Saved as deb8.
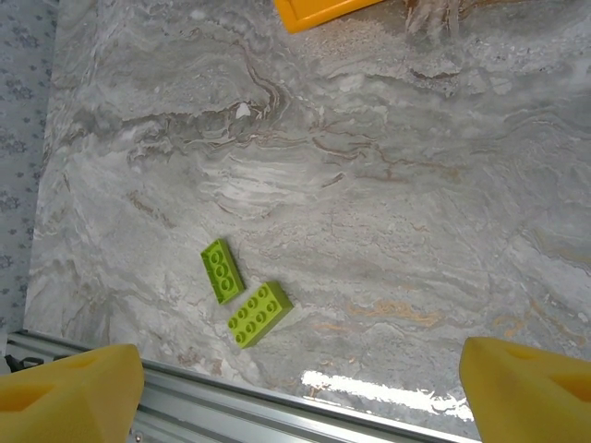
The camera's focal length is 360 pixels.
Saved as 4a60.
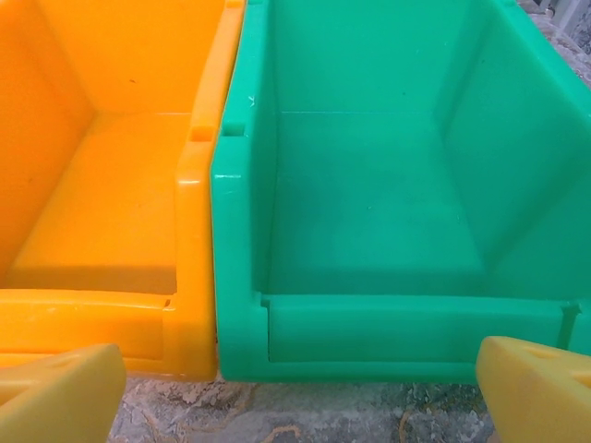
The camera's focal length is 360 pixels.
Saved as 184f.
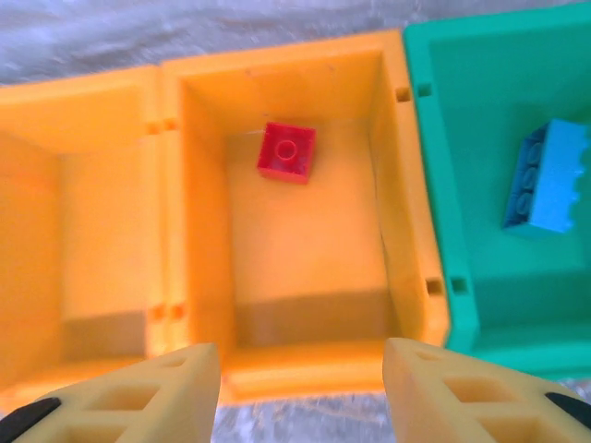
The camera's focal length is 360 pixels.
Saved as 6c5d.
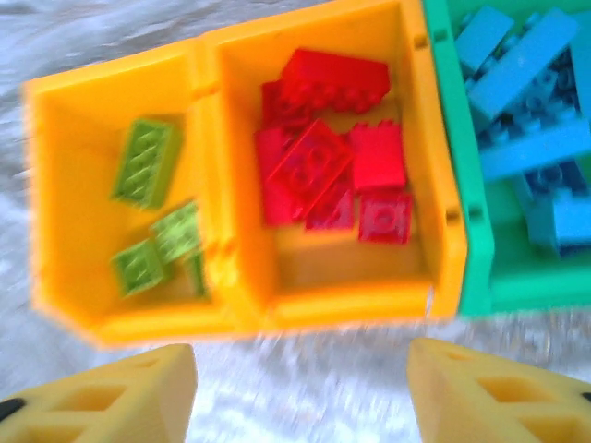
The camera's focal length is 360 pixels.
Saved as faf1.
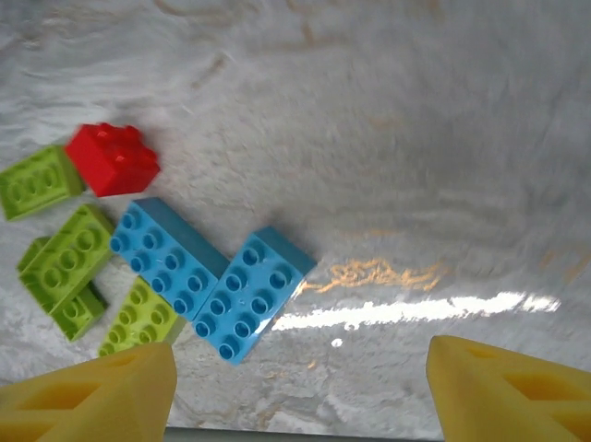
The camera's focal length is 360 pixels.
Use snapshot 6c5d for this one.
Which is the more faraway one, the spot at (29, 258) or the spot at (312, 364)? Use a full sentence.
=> As for the spot at (29, 258) and the spot at (312, 364), the farther away is the spot at (29, 258).
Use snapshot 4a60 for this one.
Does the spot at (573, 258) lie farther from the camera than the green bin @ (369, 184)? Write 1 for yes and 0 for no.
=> 0
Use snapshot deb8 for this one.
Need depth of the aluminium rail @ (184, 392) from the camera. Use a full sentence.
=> From where the picture was taken, the aluminium rail @ (184, 392) is about 40.9 centimeters away.
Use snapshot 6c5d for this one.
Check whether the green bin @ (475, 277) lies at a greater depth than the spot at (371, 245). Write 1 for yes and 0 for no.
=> 0
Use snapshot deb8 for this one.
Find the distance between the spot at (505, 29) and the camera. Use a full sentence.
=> The camera is separated from the spot at (505, 29) by 26.4 centimeters.
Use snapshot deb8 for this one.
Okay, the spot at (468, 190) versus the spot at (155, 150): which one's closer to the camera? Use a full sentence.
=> Comparing how far the spot at (468, 190) and the spot at (155, 150) are from the camera, the nearer is the spot at (468, 190).
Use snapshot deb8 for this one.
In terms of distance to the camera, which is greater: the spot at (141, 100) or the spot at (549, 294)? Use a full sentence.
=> Between the spot at (141, 100) and the spot at (549, 294), the one lying at greater depth is the spot at (141, 100).
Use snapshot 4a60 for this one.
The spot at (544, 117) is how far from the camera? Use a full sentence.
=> Relative to the camera, the spot at (544, 117) sits at a depth of 12.7 centimeters.
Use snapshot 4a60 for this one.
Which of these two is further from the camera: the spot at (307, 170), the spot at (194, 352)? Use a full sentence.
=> Of the spot at (307, 170) and the spot at (194, 352), the more remote from the camera is the spot at (307, 170).
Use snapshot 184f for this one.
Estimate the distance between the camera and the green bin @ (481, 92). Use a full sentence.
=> The z-distance from the camera to the green bin @ (481, 92) is 21.9 centimeters.
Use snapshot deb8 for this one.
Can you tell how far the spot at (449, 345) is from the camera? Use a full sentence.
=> The depth of the spot at (449, 345) is 26.1 centimeters.
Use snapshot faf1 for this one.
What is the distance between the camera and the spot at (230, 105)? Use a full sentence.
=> The spot at (230, 105) lies at roughly 17.7 centimeters from the camera.
